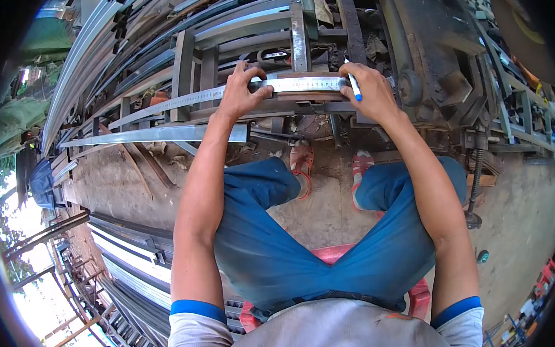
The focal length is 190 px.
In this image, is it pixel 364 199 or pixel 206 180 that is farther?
pixel 364 199

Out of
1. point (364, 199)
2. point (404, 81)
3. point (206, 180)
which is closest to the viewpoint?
point (206, 180)

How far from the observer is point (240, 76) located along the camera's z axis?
0.350 m

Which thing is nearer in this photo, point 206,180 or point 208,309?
point 208,309

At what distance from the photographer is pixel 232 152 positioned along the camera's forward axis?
86.3cm

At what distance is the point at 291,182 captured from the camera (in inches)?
25.46

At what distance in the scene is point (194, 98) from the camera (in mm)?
448

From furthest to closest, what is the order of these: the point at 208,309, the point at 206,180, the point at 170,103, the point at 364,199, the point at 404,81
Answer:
the point at 364,199, the point at 170,103, the point at 404,81, the point at 206,180, the point at 208,309

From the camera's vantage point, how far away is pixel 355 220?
76.7 centimetres

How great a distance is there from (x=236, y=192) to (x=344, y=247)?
341 mm

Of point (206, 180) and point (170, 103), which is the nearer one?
point (206, 180)

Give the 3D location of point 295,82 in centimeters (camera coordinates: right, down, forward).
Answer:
(3.8, -19.4, 37.4)

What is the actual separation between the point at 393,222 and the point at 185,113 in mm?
633

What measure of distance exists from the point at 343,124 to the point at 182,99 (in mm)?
585

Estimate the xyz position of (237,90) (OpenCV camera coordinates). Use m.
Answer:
(-0.081, -0.168, 0.354)

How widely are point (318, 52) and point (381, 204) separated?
2.100 feet

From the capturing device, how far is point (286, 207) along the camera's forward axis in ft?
2.757

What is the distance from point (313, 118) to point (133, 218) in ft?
5.101

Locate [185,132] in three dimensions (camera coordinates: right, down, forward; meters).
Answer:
(-0.344, -0.156, 0.647)

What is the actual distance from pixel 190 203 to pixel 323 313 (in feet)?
0.930

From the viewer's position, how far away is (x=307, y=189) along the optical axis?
73.6cm

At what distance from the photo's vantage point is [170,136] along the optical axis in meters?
0.683

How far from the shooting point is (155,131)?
689 millimetres
